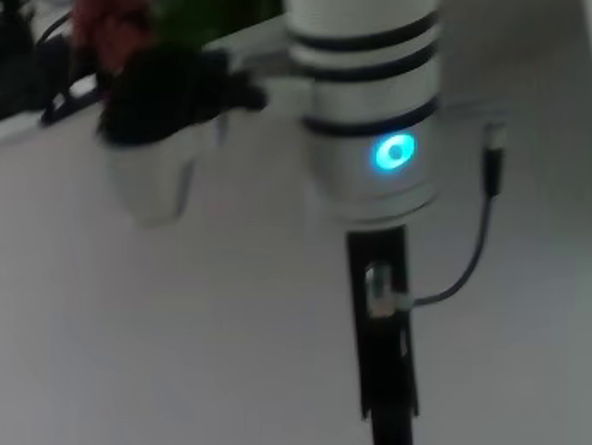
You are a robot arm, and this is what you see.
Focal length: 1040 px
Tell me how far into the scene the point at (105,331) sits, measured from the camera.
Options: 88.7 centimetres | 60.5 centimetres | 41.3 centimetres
60.5 centimetres
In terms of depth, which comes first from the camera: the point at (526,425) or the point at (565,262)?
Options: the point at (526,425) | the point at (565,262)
the point at (526,425)
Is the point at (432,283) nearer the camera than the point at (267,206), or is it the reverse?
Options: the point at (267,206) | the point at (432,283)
the point at (432,283)
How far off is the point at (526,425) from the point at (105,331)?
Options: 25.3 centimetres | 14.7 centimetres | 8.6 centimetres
25.3 centimetres
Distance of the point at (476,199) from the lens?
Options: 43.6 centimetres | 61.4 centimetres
61.4 centimetres
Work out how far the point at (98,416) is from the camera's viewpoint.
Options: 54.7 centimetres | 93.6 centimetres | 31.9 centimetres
54.7 centimetres
